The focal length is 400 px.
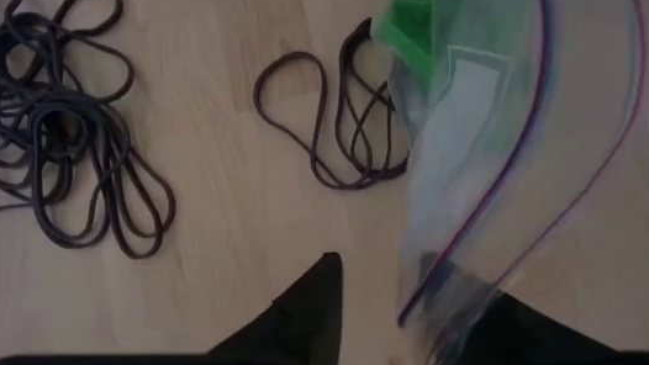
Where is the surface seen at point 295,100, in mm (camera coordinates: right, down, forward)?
(-13, -38, 189)

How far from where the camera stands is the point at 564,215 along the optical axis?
15.8 cm

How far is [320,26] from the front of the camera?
18.9 centimetres

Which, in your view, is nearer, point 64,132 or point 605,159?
point 605,159

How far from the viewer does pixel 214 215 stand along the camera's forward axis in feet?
0.640

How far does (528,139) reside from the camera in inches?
6.27

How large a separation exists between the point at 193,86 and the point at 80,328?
0.136m

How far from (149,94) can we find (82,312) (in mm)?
117

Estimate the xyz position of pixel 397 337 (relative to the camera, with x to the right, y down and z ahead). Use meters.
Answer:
(0.033, 0.068, 0.171)

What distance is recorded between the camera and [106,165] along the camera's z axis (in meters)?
0.204

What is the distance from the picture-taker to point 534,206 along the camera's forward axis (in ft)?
0.520

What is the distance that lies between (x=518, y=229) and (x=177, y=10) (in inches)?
7.57

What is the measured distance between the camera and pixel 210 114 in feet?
0.653

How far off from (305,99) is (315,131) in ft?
0.054

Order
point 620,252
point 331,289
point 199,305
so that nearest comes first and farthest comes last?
point 331,289, point 620,252, point 199,305

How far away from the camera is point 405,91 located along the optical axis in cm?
17.6

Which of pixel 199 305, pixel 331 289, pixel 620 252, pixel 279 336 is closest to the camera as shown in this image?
pixel 279 336

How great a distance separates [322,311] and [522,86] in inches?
5.25

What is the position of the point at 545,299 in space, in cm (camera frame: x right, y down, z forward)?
(9.2, 4.9, 15.8)

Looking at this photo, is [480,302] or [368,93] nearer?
[480,302]

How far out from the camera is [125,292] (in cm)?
20.4

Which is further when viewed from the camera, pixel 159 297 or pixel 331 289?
pixel 159 297

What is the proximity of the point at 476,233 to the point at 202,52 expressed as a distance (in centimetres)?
15.4
